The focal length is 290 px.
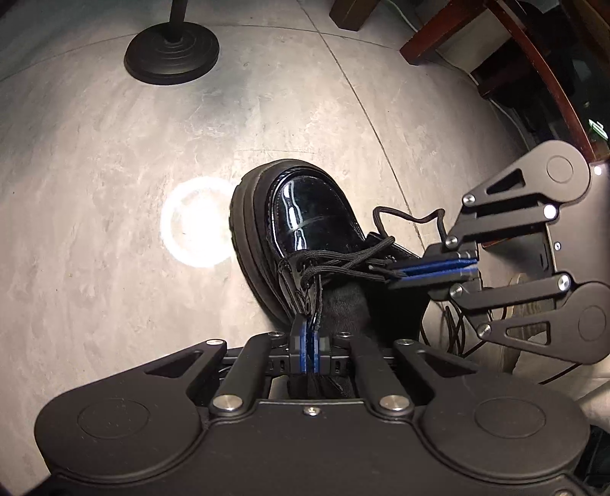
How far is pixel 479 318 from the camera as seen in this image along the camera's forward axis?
12.9 centimetres

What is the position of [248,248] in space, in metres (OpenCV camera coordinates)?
(-0.047, -0.002, 0.206)

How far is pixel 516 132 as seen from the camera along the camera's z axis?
2.160 ft

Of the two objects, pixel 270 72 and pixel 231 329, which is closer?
pixel 231 329

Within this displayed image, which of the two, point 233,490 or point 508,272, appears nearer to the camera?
point 233,490

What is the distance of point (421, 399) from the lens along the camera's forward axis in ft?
0.22

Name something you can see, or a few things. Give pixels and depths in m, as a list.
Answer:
- grey floor (95,191): 0.186 m
- black boot (317,218): 0.196 m

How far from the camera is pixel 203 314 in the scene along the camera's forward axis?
21.0 cm

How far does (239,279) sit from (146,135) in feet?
0.53

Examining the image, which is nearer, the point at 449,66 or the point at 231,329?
the point at 231,329

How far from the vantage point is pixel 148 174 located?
0.21 m

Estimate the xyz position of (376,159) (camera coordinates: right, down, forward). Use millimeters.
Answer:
(79, -112, 329)

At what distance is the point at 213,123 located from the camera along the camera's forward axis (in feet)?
0.81

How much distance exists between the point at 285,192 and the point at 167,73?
0.630 feet

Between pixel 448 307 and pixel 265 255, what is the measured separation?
0.26 metres

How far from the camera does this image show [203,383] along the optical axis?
73mm

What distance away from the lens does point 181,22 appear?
0.20m

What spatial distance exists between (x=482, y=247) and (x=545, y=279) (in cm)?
32.7
